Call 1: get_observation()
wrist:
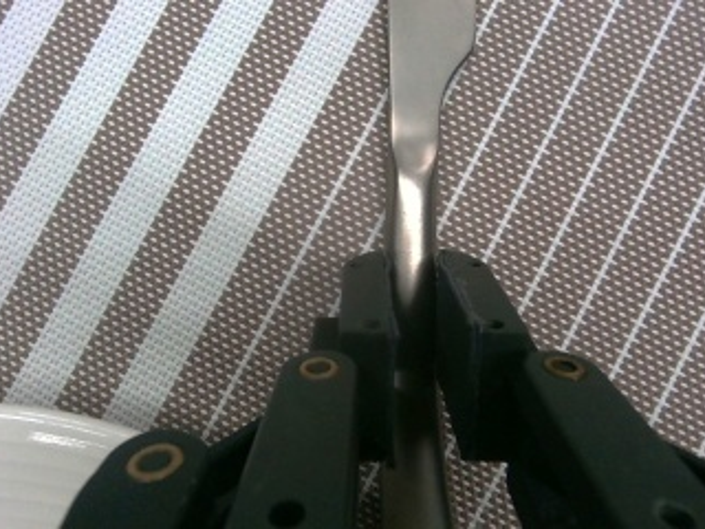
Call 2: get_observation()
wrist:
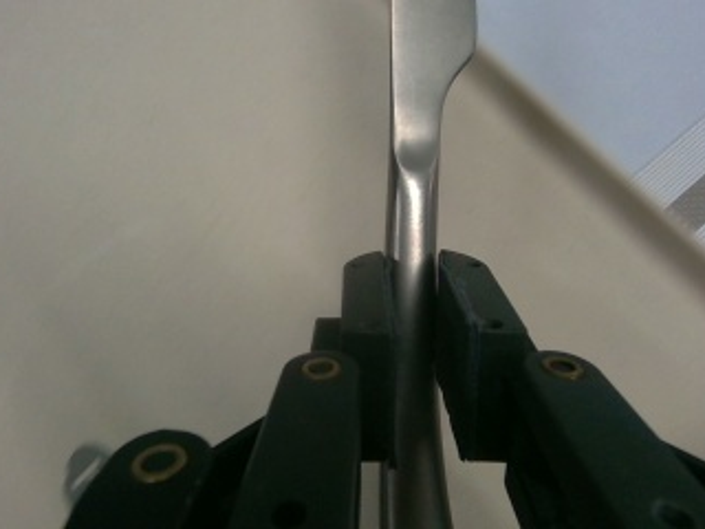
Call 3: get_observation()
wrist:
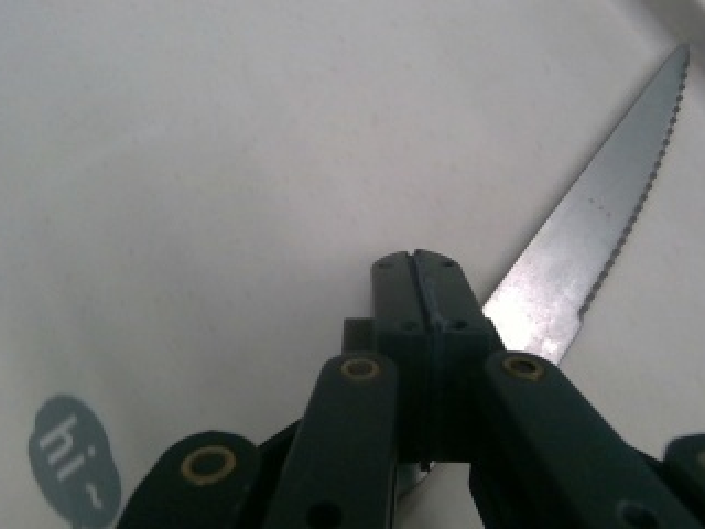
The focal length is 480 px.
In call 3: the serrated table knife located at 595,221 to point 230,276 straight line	8.8 centimetres
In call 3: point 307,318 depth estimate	11.3 centimetres
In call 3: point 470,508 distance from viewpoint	8.4 centimetres
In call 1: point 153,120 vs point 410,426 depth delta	2.6 centimetres
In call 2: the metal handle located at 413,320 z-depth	9.5 centimetres
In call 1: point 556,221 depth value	11.2 centimetres
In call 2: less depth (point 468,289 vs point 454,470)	Point 468,289
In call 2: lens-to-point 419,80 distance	10.0 centimetres
